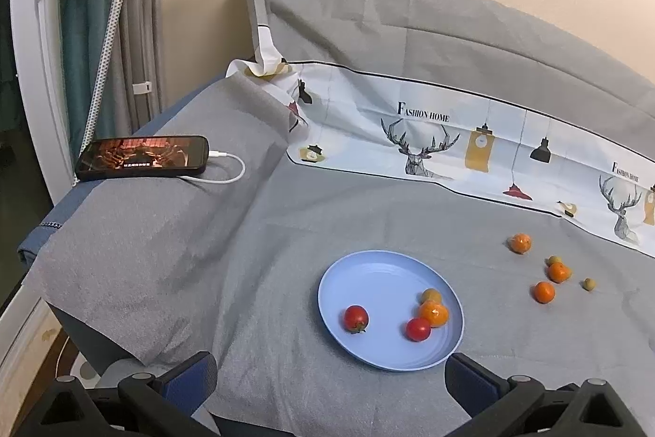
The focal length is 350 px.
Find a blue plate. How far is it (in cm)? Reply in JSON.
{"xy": [386, 281], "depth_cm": 48.4}
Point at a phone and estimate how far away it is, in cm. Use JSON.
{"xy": [153, 156], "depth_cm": 34.5}
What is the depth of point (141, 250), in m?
0.284
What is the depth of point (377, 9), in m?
0.590
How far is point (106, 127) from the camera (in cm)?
70.9
